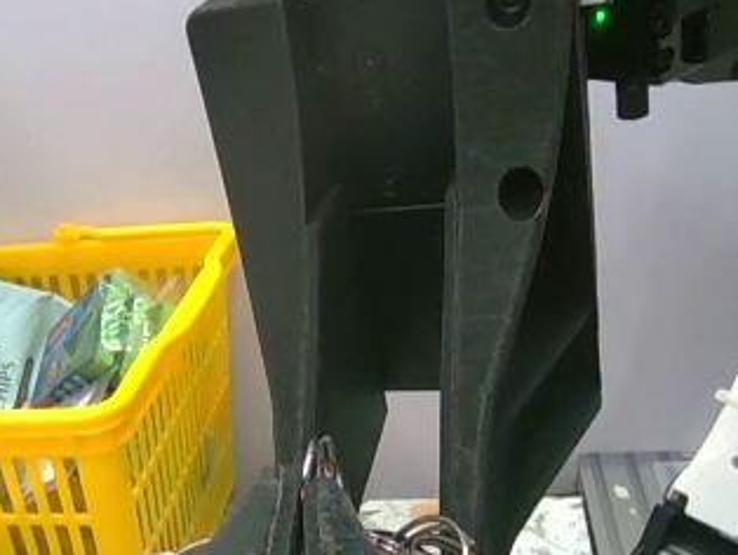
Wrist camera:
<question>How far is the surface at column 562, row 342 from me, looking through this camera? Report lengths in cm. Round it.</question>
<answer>20 centimetres.</answer>
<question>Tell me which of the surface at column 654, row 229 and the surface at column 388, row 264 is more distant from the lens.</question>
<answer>The surface at column 654, row 229.</answer>
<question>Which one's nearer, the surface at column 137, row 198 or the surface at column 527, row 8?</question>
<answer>The surface at column 527, row 8.</answer>
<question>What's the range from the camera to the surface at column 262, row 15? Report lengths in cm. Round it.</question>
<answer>18 centimetres.</answer>
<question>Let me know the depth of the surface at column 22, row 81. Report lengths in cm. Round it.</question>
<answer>74 centimetres.</answer>
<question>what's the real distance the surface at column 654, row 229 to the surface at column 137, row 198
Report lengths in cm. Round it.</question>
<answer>42 centimetres.</answer>
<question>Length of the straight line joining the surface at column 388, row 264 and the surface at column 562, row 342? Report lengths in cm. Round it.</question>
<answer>4 centimetres.</answer>
